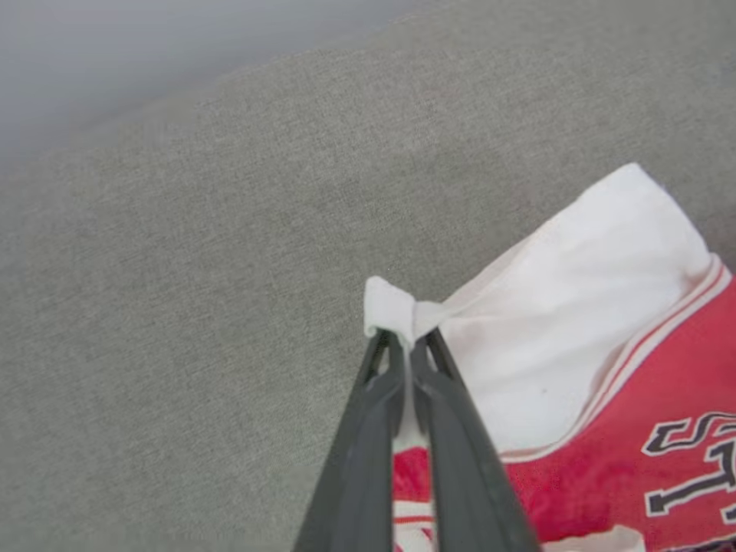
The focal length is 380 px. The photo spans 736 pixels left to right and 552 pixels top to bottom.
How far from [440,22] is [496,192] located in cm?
11.1

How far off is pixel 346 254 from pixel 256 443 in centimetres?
10.8

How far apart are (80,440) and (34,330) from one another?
6.4 centimetres

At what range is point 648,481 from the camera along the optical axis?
0.179 m

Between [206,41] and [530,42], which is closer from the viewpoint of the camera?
[530,42]

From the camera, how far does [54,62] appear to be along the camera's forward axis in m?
0.288

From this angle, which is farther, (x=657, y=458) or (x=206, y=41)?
(x=206, y=41)

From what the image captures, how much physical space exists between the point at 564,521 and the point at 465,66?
0.821ft

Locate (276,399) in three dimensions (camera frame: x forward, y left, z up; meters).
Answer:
(0.204, 0.047, -0.063)

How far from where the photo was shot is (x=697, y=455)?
7.09 inches

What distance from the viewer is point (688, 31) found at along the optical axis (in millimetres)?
204

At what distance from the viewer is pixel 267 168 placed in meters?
0.213

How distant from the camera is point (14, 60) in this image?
0.282 metres

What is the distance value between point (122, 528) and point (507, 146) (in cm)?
29.1

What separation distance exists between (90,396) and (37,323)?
0.050 metres

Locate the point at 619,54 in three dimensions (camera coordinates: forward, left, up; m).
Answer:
(0.205, -0.151, 0.135)

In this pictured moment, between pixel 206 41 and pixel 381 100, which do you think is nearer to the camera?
pixel 381 100

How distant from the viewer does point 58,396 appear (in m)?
0.214

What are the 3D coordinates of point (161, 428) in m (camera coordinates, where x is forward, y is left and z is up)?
(0.208, 0.106, -0.079)

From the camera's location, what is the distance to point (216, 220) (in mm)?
212

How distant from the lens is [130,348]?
212 millimetres
